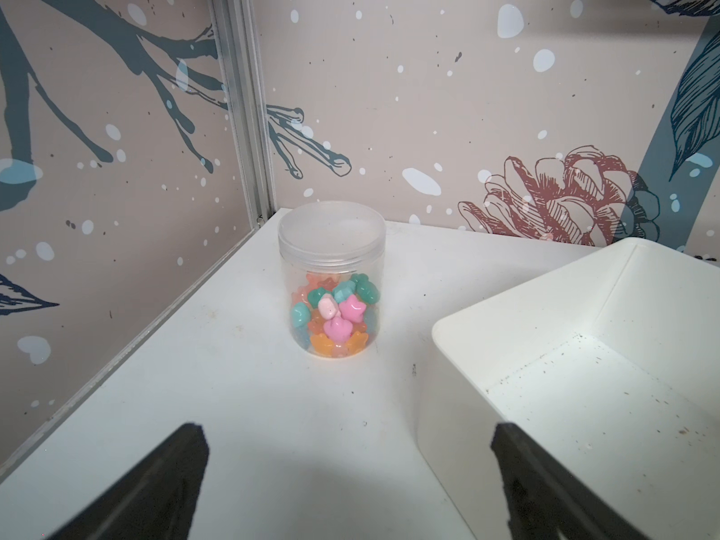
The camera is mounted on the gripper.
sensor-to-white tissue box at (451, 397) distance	15 cm.
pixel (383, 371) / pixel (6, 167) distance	32 cm.
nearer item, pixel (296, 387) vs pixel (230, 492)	Pixel (230, 492).
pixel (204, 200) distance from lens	42 cm.
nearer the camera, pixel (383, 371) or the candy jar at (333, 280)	The candy jar at (333, 280).
